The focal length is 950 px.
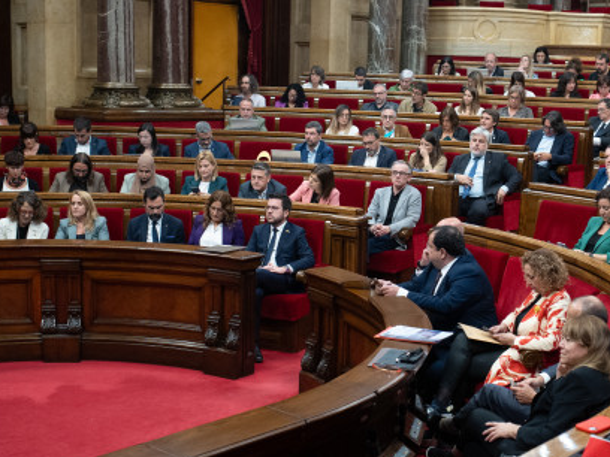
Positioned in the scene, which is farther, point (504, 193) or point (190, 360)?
point (504, 193)

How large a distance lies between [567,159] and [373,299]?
3931 mm

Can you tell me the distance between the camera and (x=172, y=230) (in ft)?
19.6

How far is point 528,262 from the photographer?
12.8ft

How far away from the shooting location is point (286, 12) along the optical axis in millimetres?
13938

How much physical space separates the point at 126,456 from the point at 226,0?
11.8m

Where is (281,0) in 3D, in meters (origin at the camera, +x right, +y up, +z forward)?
(-0.33, 3.30, 13.86)

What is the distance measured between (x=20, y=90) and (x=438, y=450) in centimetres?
829

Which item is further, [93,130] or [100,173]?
[93,130]

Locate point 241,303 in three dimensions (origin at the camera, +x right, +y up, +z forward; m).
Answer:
(-0.35, -0.41, 5.23)

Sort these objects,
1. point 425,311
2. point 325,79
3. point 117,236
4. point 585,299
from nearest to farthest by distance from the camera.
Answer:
point 585,299, point 425,311, point 117,236, point 325,79

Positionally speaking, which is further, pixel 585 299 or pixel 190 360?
pixel 190 360

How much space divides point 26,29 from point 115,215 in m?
5.23

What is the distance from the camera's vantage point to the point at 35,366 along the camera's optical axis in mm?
5403

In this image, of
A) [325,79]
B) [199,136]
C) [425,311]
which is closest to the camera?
[425,311]

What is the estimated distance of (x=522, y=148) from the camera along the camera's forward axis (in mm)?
7453

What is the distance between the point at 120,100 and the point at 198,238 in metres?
4.14

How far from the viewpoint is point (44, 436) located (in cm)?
435

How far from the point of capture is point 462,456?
3725mm

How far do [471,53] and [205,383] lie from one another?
35.7ft

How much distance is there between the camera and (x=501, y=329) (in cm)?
407

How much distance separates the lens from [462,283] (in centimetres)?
442

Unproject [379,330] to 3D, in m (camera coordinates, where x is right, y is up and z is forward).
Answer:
(0.33, -0.45, 4.19)
